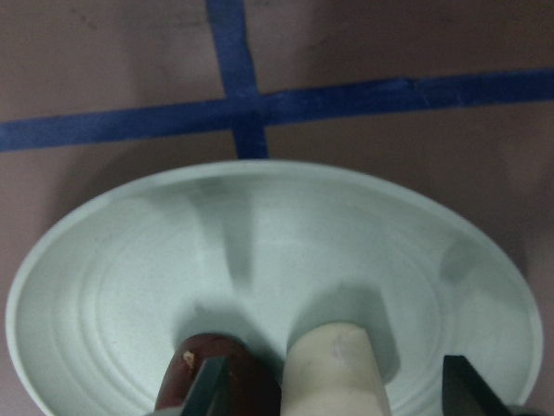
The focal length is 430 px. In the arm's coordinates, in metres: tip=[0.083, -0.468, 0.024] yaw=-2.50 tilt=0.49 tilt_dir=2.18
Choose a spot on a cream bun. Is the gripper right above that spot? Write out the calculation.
Cream bun: pixel (331, 367)
Spot straight below the gripper: (333, 373)
Gap right in the image ≈ -0.001 m
Gap up in the image ≈ 0.006 m
Image right, in the arm's axes = (cos(yaw), sin(yaw)) = (cos(-2.50), sin(-2.50)) = (-0.801, -0.598)
Image up, in the arm's axes = (-sin(yaw), cos(yaw)) = (0.598, -0.801)
Move = gap right * image right + gap up * image up = -0.001 * (-0.801, -0.598) + 0.006 * (0.598, -0.801) = (0.004, -0.004) m
Target = tip + move = (0.083, -0.468) + (0.004, -0.004) = (0.087, -0.472) m
Length of the move = sqrt(0.004^2 + (-0.004)^2) = 0.006 m
Lined up (within 0.02 m)? 0.006 < 0.02, so yes
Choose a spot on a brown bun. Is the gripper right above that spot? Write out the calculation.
Brown bun: pixel (245, 384)
Spot straight below the gripper: (333, 373)
Gap right in the image ≈ -0.034 m
Gap up in the image ≈ -0.012 m
Image right, in the arm's axes = (cos(yaw), sin(yaw)) = (cos(-2.50), sin(-2.50)) = (-0.801, -0.598)
Image up, in the arm's axes = (-sin(yaw), cos(yaw)) = (0.598, -0.801)
Move = gap right * image right + gap up * image up = -0.034 * (-0.801, -0.598) + (-0.012) * (0.598, -0.801) = (0.020, 0.030) m
Target = tip + move = (0.083, -0.468) + (0.020, 0.030) = (0.103, -0.438) m
Length of the move = sqrt(0.020^2 + 0.030^2) = 0.036 m
Lined up (within 0.02 m)? 0.036 >= 0.02, so no
